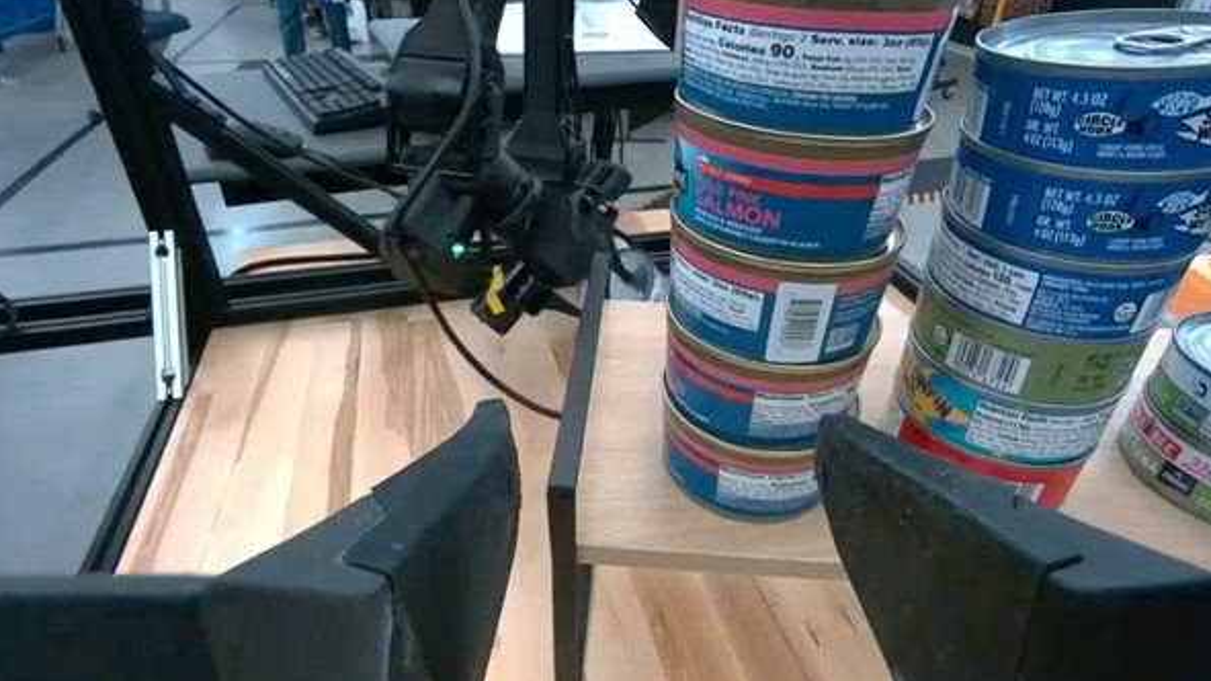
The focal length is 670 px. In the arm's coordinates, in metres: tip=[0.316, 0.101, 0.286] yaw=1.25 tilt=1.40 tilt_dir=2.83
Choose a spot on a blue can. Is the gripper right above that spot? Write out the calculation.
Blue can: at (1066, 298)
Going straight down, the gripper lands: below the picture
Gap right in the picture ~ 0.144 m
Gap up in the picture ~ 0.118 m
Picture right, in the arm's axes = (cos(yaw), sin(yaw)) = (cos(1.25), sin(1.25)) = (0.315, 0.949)
Picture up, in the arm's axes = (-sin(yaw), cos(yaw)) = (-0.949, 0.315)
Move = gap right * picture right + gap up * picture up = 0.144 * (0.315, 0.949) + 0.118 * (-0.949, 0.315) = (-0.067, 0.174) m
Target = tip + move = (0.316, 0.101) + (-0.067, 0.174) = (0.249, 0.275) m
Distance to move = sqrt((-0.067)**2 + 0.174**2) = 0.186 m
Lined up (within 0.02 m)? 0.186 >= 0.02, so no
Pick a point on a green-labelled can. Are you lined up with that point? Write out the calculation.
Green-labelled can: at (1048, 370)
Going straight down, the gripper lands: below the picture
Gap right in the picture ~ 0.147 m
Gap up in the picture ~ 0.118 m
Picture right, in the arm's axes = (cos(yaw), sin(yaw)) = (cos(1.25), sin(1.25)) = (0.315, 0.949)
Picture up, in the arm's axes = (-sin(yaw), cos(yaw)) = (-0.949, 0.315)
Move = gap right * picture right + gap up * picture up = 0.147 * (0.315, 0.949) + 0.118 * (-0.949, 0.315) = (-0.066, 0.177) m
Target = tip + move = (0.316, 0.101) + (-0.066, 0.177) = (0.250, 0.278) m
Distance to move = sqrt((-0.066)**2 + 0.177**2) = 0.189 m
Lined up (within 0.02 m)? 0.189 >= 0.02, so no
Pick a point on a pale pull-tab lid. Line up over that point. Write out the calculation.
Pale pull-tab lid: at (1158, 42)
Going straight down, the gripper lands: below the picture
Gap right in the picture ~ 0.156 m
Gap up in the picture ~ 0.134 m
Picture right, in the arm's axes = (cos(yaw), sin(yaw)) = (cos(1.25), sin(1.25)) = (0.315, 0.949)
Picture up, in the arm's axes = (-sin(yaw), cos(yaw)) = (-0.949, 0.315)
Move = gap right * picture right + gap up * picture up = 0.156 * (0.315, 0.949) + 0.134 * (-0.949, 0.315) = (-0.078, 0.190) m
Target = tip + move = (0.316, 0.101) + (-0.078, 0.190) = (0.238, 0.291) m
Distance to move = sqrt((-0.078)**2 + 0.190**2) = 0.205 m
Lined up before moving (within 0.02 m)? 0.205 >= 0.02, so no
